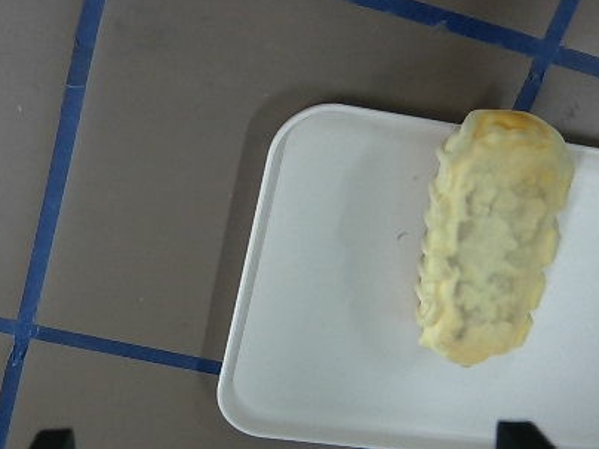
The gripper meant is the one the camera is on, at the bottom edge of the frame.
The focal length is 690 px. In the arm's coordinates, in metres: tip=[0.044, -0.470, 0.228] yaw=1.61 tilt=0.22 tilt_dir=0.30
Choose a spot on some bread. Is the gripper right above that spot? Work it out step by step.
Bread: at (504, 172)
Where the gripper would land: (225, 162)
Offset right in the picture ≈ 0.134 m
Offset up in the picture ≈ 0.004 m
Picture right, in the arm's axes = (cos(yaw), sin(yaw)) = (cos(1.61), sin(1.61)) = (-0.039, 0.999)
Picture up, in the arm's axes = (-sin(yaw), cos(yaw)) = (-0.999, -0.039)
Move = offset right * picture right + offset up * picture up = 0.134 * (-0.039, 0.999) + 0.004 * (-0.999, -0.039) = (-0.009, 0.134) m
Goal = tip + move = (0.044, -0.470) + (-0.009, 0.134) = (0.035, -0.336) m
Distance to move = sqrt((-0.009)^2 + 0.134^2) = 0.134 m
Lined up (within 0.02 m)? 0.134 >= 0.02, so no
